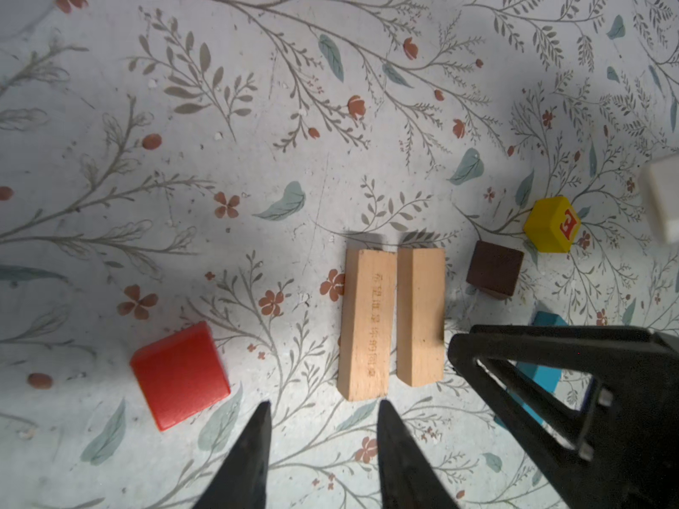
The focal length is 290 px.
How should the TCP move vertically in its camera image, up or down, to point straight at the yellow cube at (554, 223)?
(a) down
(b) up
b
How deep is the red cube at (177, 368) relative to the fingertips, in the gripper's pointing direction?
2.4 centimeters
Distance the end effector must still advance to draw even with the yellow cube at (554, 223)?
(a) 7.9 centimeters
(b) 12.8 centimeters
b
